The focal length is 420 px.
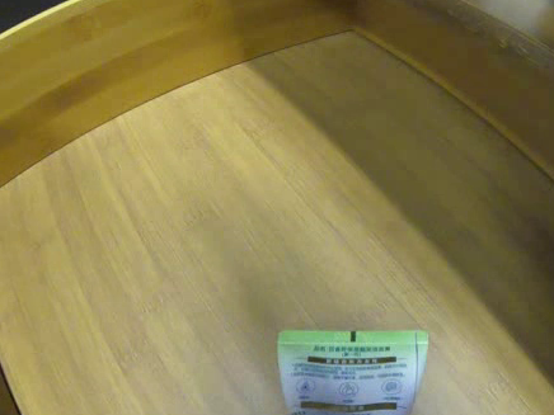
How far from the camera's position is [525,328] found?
0.483 ft

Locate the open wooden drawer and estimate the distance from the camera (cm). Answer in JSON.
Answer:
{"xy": [141, 256], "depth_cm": 17.7}

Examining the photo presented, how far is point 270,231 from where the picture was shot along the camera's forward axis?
0.180 m

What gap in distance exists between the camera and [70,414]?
5.39 inches

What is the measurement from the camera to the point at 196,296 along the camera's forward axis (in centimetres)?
16.4

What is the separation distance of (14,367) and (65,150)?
0.137 meters

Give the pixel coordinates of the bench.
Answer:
(549, 28)

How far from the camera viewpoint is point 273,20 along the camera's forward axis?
24.1 centimetres

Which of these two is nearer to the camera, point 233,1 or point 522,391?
point 522,391

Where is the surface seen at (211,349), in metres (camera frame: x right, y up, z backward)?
(-0.027, -0.061, -0.150)

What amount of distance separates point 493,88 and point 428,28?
0.058m

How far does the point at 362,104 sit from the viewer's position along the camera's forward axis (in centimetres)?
22.7

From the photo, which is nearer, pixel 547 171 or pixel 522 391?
pixel 522 391

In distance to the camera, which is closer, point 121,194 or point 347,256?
point 347,256

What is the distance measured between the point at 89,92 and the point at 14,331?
0.144m

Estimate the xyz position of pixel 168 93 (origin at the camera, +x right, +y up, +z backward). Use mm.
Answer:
(-67, 82, -241)

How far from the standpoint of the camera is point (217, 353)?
0.489 feet

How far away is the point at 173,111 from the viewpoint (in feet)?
0.755

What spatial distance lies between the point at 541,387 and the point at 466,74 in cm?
19.7
